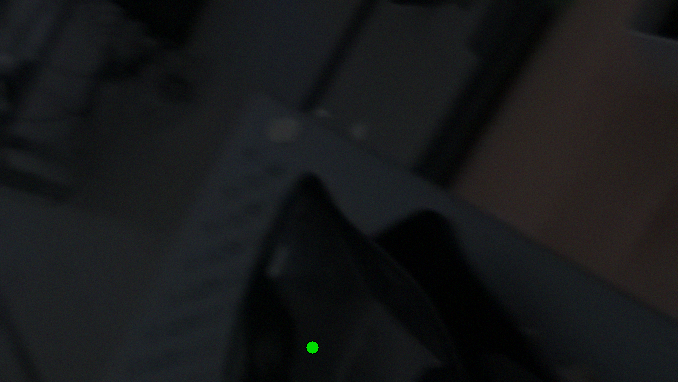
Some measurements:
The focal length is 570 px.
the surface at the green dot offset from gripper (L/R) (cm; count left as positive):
3.4
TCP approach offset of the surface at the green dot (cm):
2.5
